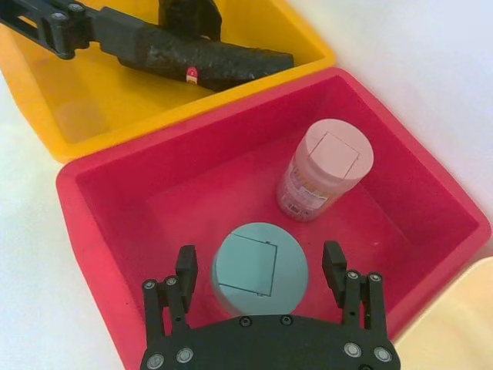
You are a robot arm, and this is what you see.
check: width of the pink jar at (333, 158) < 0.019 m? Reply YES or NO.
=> NO.
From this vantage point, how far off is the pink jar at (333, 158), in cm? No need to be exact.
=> Roughly 20 cm.
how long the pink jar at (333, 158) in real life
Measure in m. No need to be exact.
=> Roughly 0.09 m.
